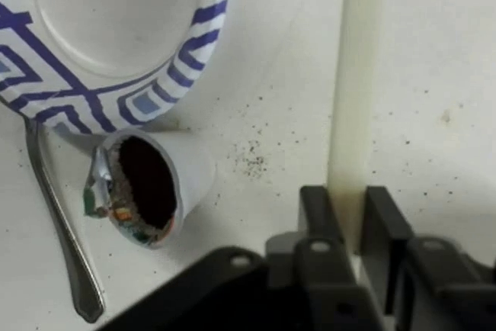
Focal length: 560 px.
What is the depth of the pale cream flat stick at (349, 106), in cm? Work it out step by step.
True span ≈ 1.0 cm
Endpoints: (332, 105), (372, 109)
Apparent span = √((372 - 332)² + (109 - 105)²) = 40 px
Depth = focal length · true span / apparent span = 560 · 1.0 / 40 = 14.0 cm
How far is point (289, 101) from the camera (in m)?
0.26
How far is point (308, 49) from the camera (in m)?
0.25
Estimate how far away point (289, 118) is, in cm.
26.0
